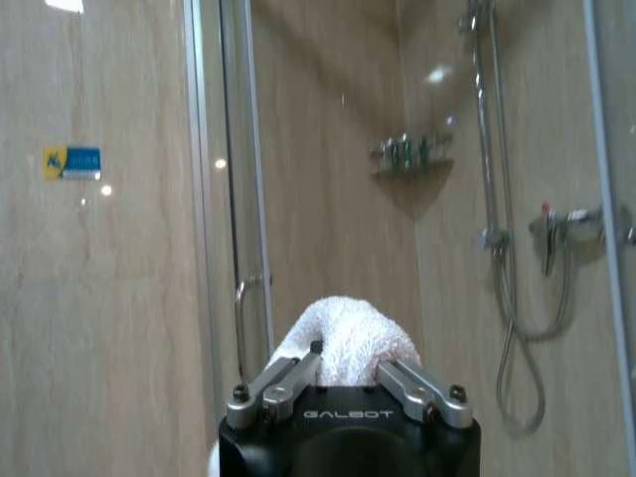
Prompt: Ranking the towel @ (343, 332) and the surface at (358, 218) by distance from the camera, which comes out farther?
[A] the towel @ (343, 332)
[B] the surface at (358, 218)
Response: B

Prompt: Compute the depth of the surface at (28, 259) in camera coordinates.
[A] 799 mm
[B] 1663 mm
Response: A

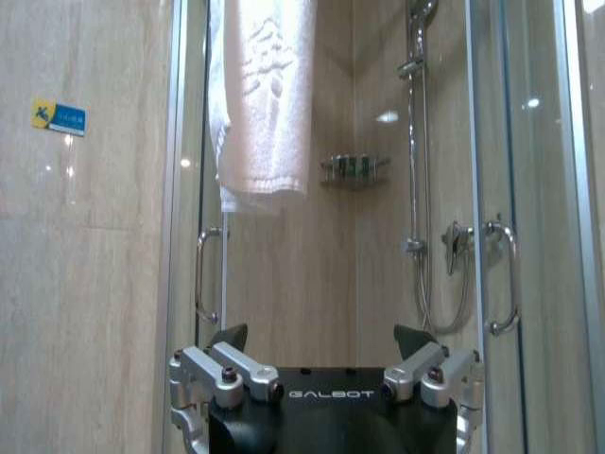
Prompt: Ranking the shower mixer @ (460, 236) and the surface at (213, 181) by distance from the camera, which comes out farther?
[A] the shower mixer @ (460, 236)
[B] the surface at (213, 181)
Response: A

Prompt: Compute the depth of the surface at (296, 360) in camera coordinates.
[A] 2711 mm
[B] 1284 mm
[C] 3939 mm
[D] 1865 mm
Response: B

